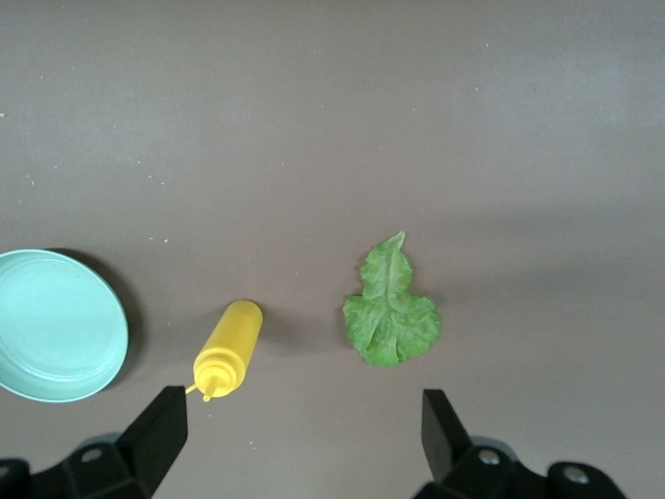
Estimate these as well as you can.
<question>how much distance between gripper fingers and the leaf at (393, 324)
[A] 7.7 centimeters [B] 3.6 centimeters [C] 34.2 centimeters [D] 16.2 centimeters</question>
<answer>[C]</answer>
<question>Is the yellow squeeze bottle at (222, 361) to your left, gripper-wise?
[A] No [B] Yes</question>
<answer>[B]</answer>
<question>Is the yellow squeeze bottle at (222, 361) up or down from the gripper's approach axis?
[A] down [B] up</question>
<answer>[A]</answer>
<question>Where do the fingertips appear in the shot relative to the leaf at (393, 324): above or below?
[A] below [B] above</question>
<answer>[A]</answer>
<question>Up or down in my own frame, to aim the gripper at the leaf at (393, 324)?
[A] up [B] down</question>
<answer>[B]</answer>
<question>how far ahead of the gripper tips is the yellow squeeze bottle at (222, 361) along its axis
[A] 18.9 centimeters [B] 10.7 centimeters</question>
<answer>[A]</answer>
